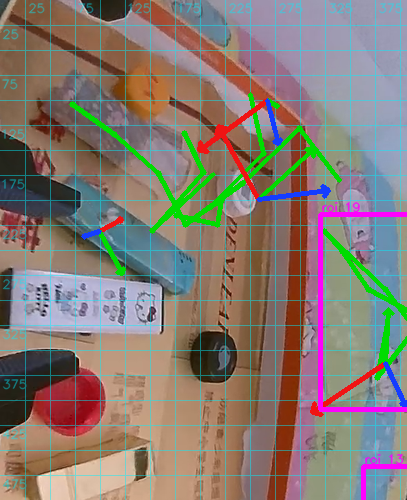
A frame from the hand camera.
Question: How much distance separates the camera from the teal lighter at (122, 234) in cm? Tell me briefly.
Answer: About 19.4 centimeters from the camera.

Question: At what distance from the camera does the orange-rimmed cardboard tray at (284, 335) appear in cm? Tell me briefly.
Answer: The camera is 27.5 centimeters from the orange-rimmed cardboard tray at (284, 335).

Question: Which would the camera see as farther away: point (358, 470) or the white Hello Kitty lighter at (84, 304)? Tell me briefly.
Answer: My answer is point (358, 470).

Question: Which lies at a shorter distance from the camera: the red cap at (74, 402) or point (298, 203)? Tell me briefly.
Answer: That would be the red cap at (74, 402).

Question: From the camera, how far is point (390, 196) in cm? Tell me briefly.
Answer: 58.4 centimeters, roughly.

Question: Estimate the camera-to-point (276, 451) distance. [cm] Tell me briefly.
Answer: Depth: 24.9 centimeters.

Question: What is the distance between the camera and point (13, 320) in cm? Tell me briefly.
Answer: 15.1 centimeters from the camera.

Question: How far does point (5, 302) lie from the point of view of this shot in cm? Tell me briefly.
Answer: It's 15.4 centimeters away.

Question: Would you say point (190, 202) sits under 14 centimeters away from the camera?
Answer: No.

